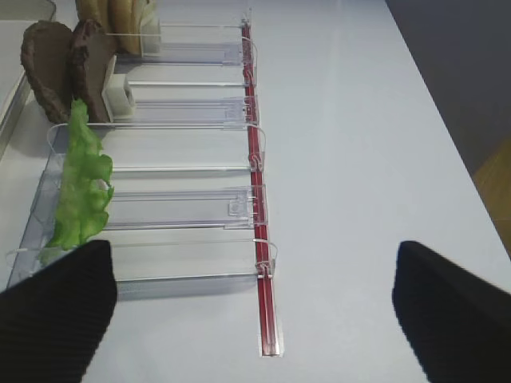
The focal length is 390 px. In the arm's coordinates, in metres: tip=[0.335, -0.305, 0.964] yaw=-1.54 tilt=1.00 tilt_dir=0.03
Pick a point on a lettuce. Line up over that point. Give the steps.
Lettuce: pixel (80, 187)
Spot straight below the gripper: (253, 378)
Offset right in the image ≈ -0.113 m
Offset up in the image ≈ 0.099 m
Image right, in the arm's axes = (cos(yaw), sin(yaw)) = (cos(-1.54), sin(-1.54)) = (0.031, -1.000)
Image up, in the arm's axes = (-sin(yaw), cos(yaw)) = (1.000, 0.031)
Move = offset right × image right + offset up × image up = -0.113 × (0.031, -1.000) + 0.099 × (1.000, 0.031) = (0.095, 0.116) m
Target = tip + move = (0.335, -0.305) + (0.095, 0.116) = (0.430, -0.189) m
Distance to move = √(0.095² + 0.116²) = 0.150 m
Lined up to begin with (within 0.02 m)? 0.150 ≥ 0.02, so no
